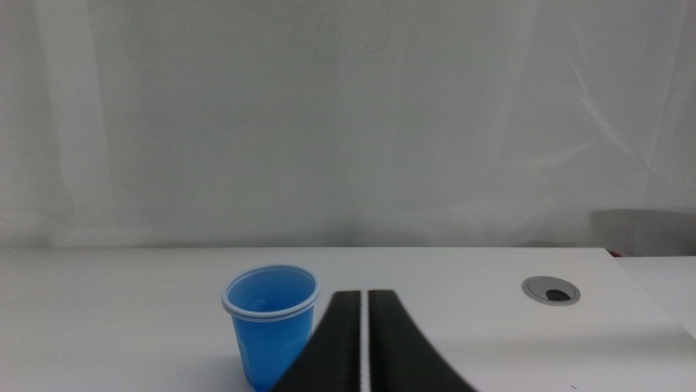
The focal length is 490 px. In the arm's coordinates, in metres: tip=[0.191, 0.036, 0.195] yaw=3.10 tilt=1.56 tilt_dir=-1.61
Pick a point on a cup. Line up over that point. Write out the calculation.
Cup: at (270, 322)
Going straight down, the gripper lands: below the picture
Offset right in the picture ≈ -0.055 m
Offset up in the picture ≈ 0.189 m
Picture right, in the arm's axes = (cos(yaw), sin(yaw)) = (cos(3.10), sin(3.10)) = (-0.999, 0.042)
Picture up, in the arm's axes = (-sin(yaw), cos(yaw)) = (-0.042, -0.999)
Move = offset right · picture right + offset up · picture up = -0.055 · (-0.999, 0.042) + 0.189 · (-0.042, -0.999) = (0.047, -0.191) m
Target = tip + move = (0.191, 0.036) + (0.047, -0.191) = (0.238, -0.155) m
Length of the move = √(0.047² + (-0.191)²) = 0.197 m
Already lined up (within 0.02 m)? 0.197 ≥ 0.02, so no
